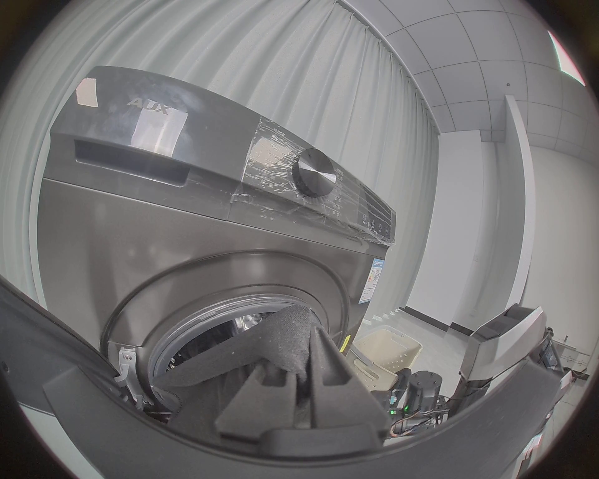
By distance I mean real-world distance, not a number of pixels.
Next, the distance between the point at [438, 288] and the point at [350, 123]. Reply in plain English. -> They're about 2271 millimetres apart.
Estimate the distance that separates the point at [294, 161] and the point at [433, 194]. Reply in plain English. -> About 2614 millimetres, straight-line.
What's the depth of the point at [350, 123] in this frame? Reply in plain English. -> Roughly 866 millimetres.
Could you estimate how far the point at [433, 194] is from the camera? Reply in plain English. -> 1866 millimetres from the camera.
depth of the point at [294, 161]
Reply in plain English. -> It's about 178 millimetres away.
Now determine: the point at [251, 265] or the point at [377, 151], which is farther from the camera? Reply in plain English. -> The more distant is the point at [377, 151].
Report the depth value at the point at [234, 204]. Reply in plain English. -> 150 millimetres or so.
